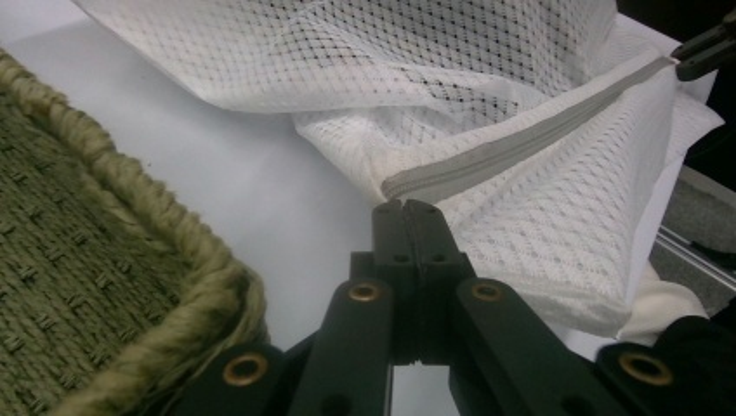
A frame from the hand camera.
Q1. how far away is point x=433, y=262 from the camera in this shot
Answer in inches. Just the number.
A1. 3.2

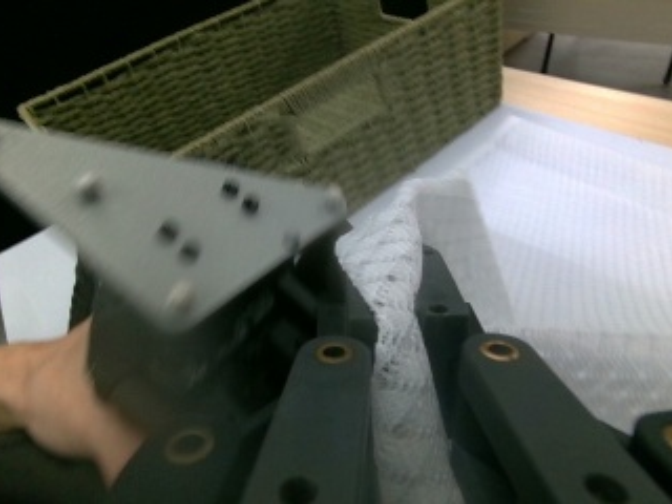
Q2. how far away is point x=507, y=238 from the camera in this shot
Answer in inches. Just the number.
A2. 12.8

